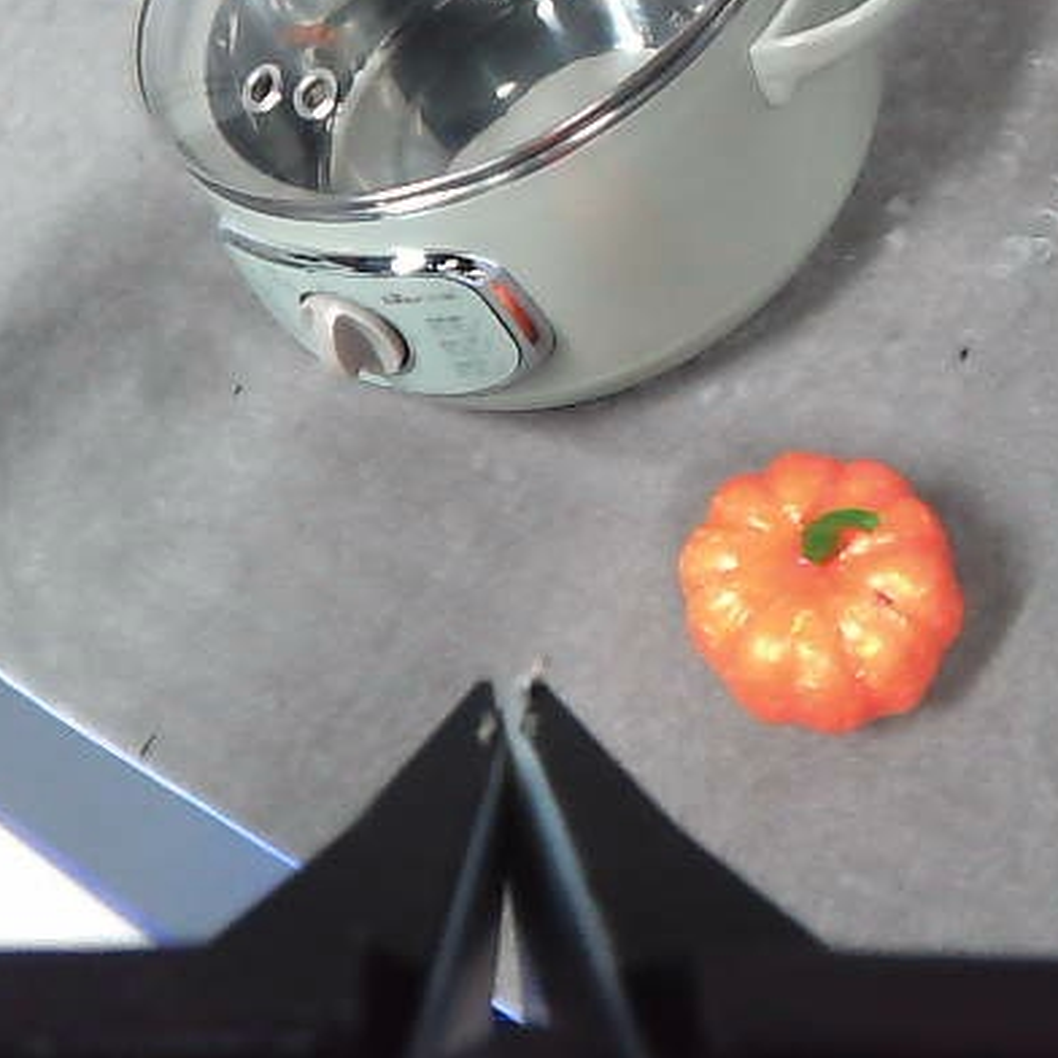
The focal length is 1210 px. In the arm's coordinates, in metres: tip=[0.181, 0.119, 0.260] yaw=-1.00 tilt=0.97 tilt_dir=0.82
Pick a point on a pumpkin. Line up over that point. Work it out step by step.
Pumpkin: pixel (821, 592)
Where the gripper would land: (815, 1032)
Offset right in the image ≈ 0.023 m
Offset up in the image ≈ 0.104 m
Image right, in the arm's axes = (cos(yaw), sin(yaw)) = (cos(-1.00), sin(-1.00)) = (0.540, -0.841)
Image up, in the arm's axes = (-sin(yaw), cos(yaw)) = (0.841, 0.540)
Move = offset right × image right + offset up × image up = 0.023 × (0.540, -0.841) + 0.104 × (0.841, 0.540) = (0.100, 0.037) m
New position = tip + move = (0.181, 0.119) + (0.100, 0.037) = (0.281, 0.156) m
Distance to move = √(0.100² + 0.037²) = 0.107 m
Lined up to begin with (within 0.02 m)? 0.107 ≥ 0.02, so no
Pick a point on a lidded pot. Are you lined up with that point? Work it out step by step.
Lidded pot: pixel (546, 238)
Where the gripper would land: (815, 1032)
Offset right in the image ≈ -0.037 m
Offset up in the image ≈ 0.201 m
Image right, in the arm's axes = (cos(yaw), sin(yaw)) = (cos(-1.00), sin(-1.00)) = (0.540, -0.841)
Image up, in the arm's axes = (-sin(yaw), cos(yaw)) = (0.841, 0.540)
Move = offset right × image right + offset up × image up = -0.037 × (0.540, -0.841) + 0.201 × (0.841, 0.540) = (0.149, 0.140) m
New position = tip + move = (0.181, 0.119) + (0.149, 0.140) = (0.330, 0.259) m
Distance to move = √(0.149² + 0.140²) = 0.204 m
Lined up (within 0.02 m)? 0.204 ≥ 0.02, so no
